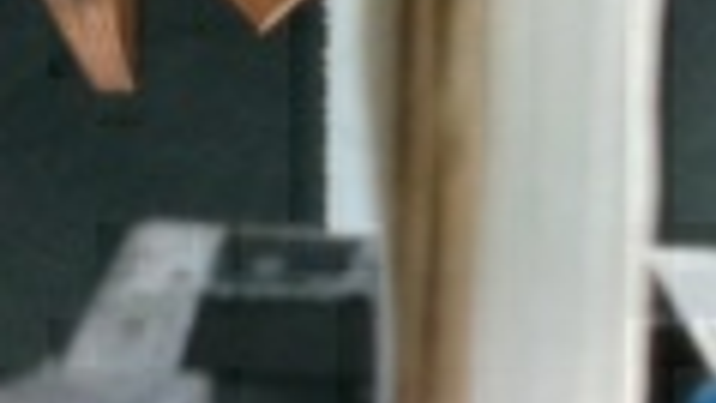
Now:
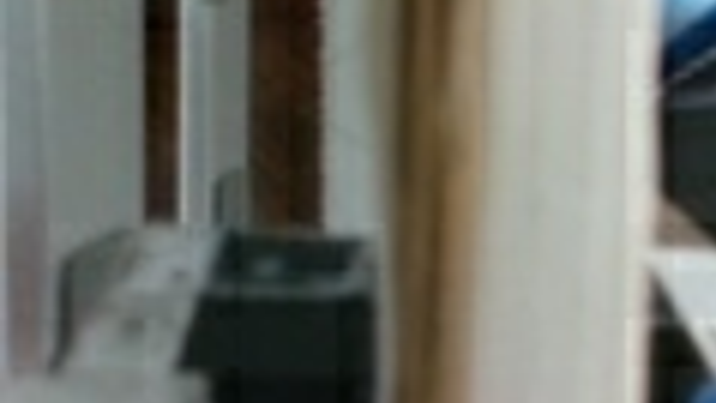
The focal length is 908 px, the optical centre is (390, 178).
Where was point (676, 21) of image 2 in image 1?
out of view
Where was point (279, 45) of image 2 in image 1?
out of view
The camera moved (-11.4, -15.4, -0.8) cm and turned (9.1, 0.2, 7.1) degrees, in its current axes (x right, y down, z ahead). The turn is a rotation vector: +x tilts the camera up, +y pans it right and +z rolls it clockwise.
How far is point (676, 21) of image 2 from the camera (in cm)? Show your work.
Same point in image 1: out of view, so can't triangulate
Depth ≈ 30.9 cm
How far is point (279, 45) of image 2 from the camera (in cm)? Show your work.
Same point in image 1: out of view, so can't triangulate
Depth ≈ 35.9 cm
